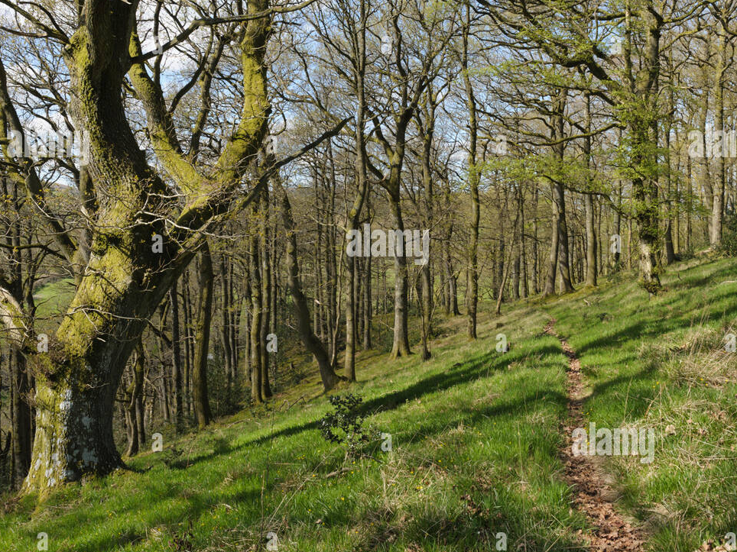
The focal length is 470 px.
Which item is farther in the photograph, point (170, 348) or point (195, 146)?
point (170, 348)

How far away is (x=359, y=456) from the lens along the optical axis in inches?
225

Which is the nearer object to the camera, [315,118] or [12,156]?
[12,156]

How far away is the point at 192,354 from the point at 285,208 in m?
15.0

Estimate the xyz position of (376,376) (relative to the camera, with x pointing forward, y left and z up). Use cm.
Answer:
(1867, -34, -403)

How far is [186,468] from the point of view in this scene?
29.0 ft

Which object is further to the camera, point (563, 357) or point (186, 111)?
point (186, 111)

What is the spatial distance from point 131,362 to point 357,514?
21561 mm

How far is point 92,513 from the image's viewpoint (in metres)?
6.49

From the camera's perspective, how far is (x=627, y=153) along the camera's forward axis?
12.6m

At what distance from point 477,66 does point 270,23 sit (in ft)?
43.7

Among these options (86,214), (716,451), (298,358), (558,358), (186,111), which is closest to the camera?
(716,451)

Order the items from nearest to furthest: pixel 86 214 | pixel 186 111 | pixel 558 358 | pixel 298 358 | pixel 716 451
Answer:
1. pixel 716 451
2. pixel 86 214
3. pixel 558 358
4. pixel 186 111
5. pixel 298 358

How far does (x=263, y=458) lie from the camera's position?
7174 mm

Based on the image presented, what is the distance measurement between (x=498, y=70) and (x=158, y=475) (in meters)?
13.3

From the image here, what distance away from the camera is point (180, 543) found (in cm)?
422

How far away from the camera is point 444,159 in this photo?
31.0m

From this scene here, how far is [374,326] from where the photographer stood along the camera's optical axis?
142 feet

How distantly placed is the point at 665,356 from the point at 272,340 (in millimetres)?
16838

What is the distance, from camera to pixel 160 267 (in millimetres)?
8252

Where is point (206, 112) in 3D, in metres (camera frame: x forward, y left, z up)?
(13.16, 4.44, 4.51)

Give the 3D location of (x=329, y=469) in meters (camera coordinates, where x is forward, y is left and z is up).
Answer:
(5.65, 0.47, -2.33)

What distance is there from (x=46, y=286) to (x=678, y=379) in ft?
64.1
